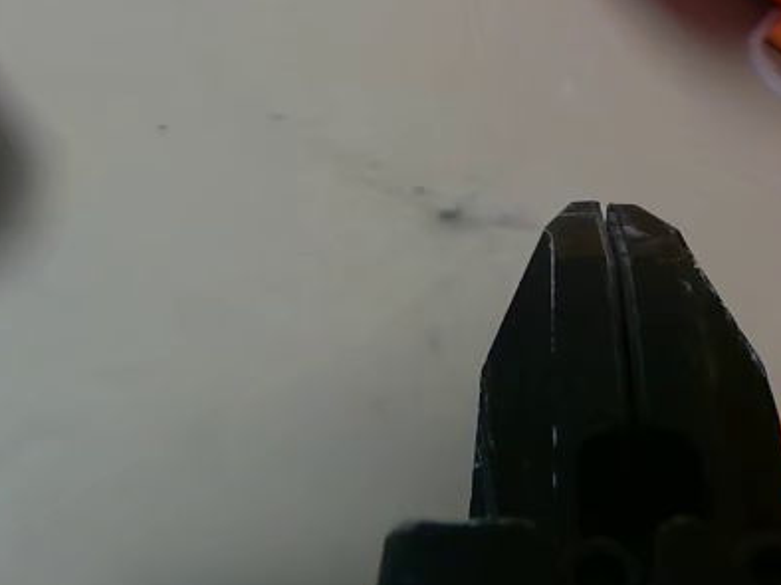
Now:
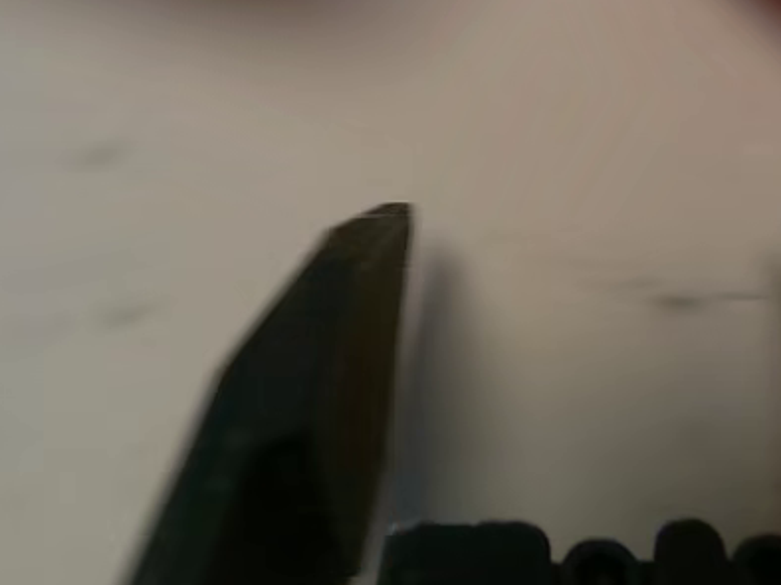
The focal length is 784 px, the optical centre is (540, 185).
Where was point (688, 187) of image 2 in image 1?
[491, 113]
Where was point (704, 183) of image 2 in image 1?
[508, 113]
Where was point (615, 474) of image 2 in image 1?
[340, 361]
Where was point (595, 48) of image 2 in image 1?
out of view
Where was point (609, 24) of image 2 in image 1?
out of view
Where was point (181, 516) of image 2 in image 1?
on the gripper
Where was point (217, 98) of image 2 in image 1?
out of view
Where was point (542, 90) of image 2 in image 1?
out of view
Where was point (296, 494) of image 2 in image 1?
on the gripper
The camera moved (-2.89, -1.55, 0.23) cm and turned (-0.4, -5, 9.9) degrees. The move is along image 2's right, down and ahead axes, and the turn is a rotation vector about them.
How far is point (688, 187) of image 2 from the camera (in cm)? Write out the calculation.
Same point in image 1: (491, 113)
Lens distortion: small
Corrected for the turn = (491, 113) rotated by (0.4, 5, -9.9) degrees = (547, 111)
Disparity in x = 547 - 688 = -141 px
Pixels from centre = 547 - 540 = 7 px
Depth = (focal length * move right - pixels from centre * move ahead) / disparity = (784 * (-2.89) - 7 * 0.23) / (-141) = (-2265.76 - 1.61) / (-141) = -2267.37 / (-141) = 16.1 cm
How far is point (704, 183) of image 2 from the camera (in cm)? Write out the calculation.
Same point in image 1: (508, 113)
Lens distortion: small
Corrected for the turn = (508, 113) rotated by (0.4, 5, -9.9) degrees = (564, 108)
Disparity in x = 564 - 704 = -140 px
Pixels from centre = 564 - 540 = 24 px
Depth = (focal length * move right - pixels from centre * move ahead) / disparity = (784 * (-2.89) - 24 * 0.23) / (-140) = (-2265.76 - 5.52) / (-140) = -2271.28 / (-140) = 16.2 cm
